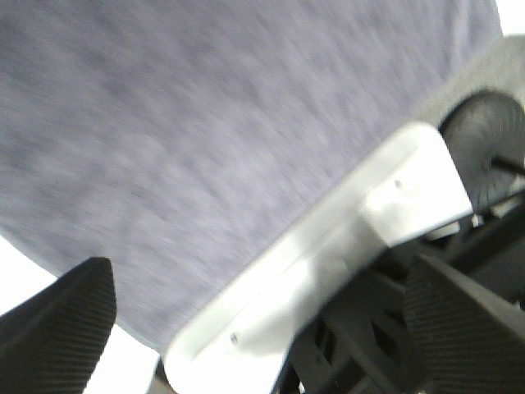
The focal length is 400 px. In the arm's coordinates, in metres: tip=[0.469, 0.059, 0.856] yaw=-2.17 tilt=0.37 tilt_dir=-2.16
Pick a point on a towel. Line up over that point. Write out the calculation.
Towel: at (206, 123)
Going straight down, the gripper lands at: (178, 161)
Gap right in the image ~ 0.016 m
Gap up in the image ~ 0.021 m
Image right, in the arm's axes = (cos(yaw), sin(yaw)) = (cos(-2.17), sin(-2.17)) = (-0.564, -0.826)
Image up, in the arm's axes = (-sin(yaw), cos(yaw)) = (0.826, -0.564)
Move = gap right * image right + gap up * image up = 0.016 * (-0.564, -0.826) + 0.021 * (0.826, -0.564) = (0.008, -0.025) m
New position = tip + move = (0.469, 0.059) + (0.008, -0.025) = (0.477, 0.034) m
Length of the move = sqrt(0.008**2 + (-0.025)**2) = 0.026 m
Lined up before the move (within 0.02 m)? 0.026 >= 0.02, so no
